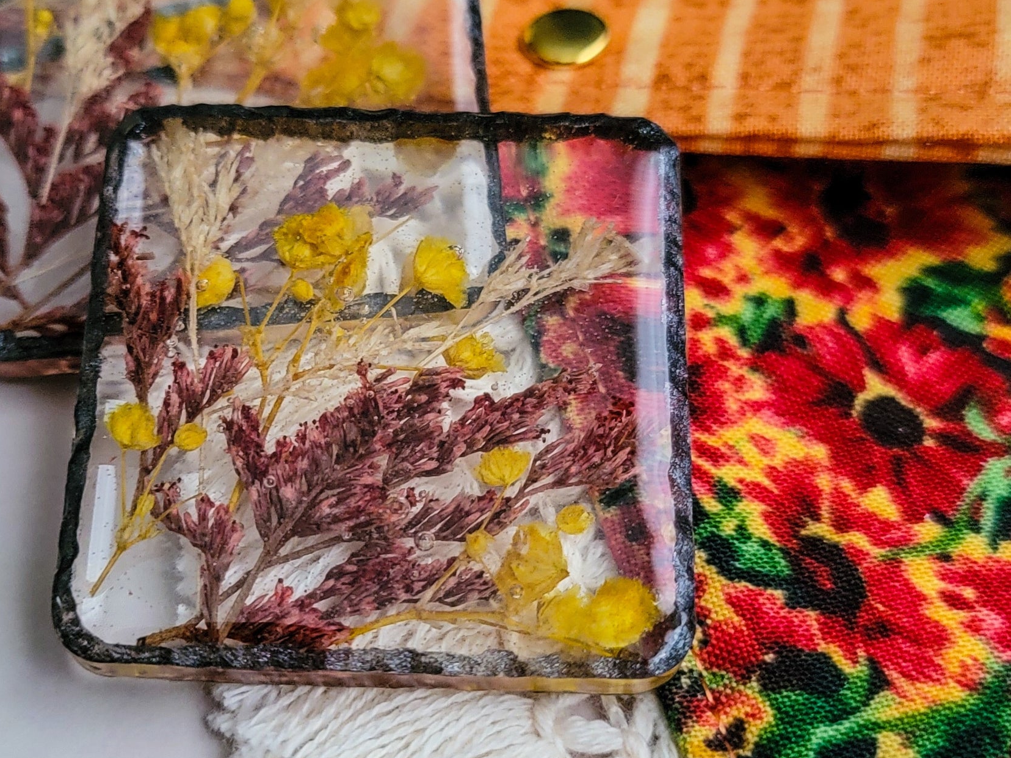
Does the clear epoxy resin square at [383, 401] have a width larger than 0.11 metres?
A) Yes
B) No
B
wondering how long the cream dried grass sprig at [481, 316] is
A) 0.038 metres
B) 0.018 metres
A
how long the yellow dried flower at [599, 616] in real life
0.011 metres
